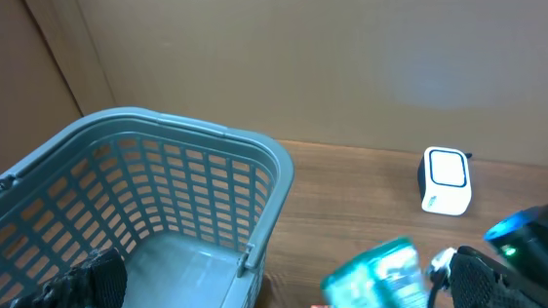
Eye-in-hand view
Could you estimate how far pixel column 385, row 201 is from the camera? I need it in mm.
Approximately 674 mm.

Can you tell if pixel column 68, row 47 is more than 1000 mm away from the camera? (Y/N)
N.

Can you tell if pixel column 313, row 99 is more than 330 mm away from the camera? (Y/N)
Y.

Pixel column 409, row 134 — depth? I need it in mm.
Approximately 757 mm.

